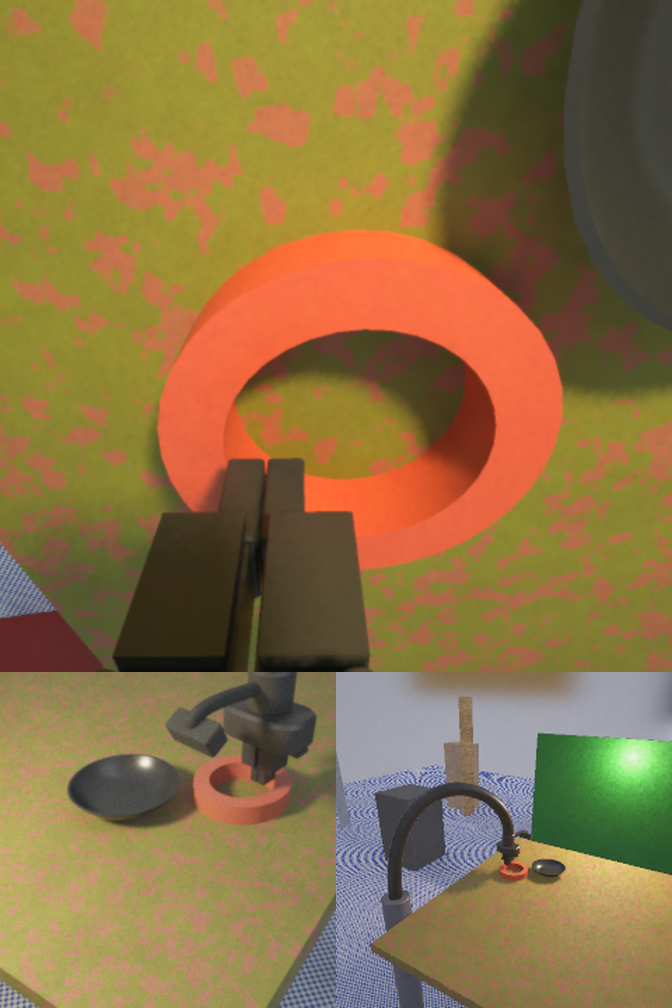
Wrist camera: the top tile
in-hand camera vertical offset from the gripper axis to the roll of tape	5 centimeters up.
camera depth of the roll of tape	10 centimeters.
L/R of the roll of tape w.r.t. gripper	Right.
